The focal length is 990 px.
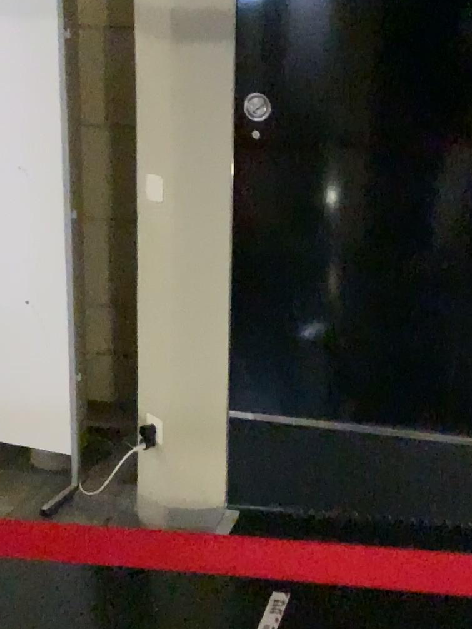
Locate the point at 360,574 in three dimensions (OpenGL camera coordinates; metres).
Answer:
(0.14, -0.29, -1.13)

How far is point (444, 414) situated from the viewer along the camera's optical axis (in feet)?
9.75

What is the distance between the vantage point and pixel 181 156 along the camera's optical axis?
3024 mm

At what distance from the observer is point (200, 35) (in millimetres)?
2896

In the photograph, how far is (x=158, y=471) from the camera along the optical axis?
343 centimetres

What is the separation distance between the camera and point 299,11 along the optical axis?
278cm

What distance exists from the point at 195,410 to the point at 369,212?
878mm

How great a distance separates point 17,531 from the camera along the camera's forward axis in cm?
120

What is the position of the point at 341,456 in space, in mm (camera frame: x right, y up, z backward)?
(328, -443, -3092)

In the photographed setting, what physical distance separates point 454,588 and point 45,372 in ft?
9.11

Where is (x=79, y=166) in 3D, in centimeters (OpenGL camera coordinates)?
(-57, 54, -363)

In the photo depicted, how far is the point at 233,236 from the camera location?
9.96 ft

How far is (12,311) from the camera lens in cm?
365

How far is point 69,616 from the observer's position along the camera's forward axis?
270 cm
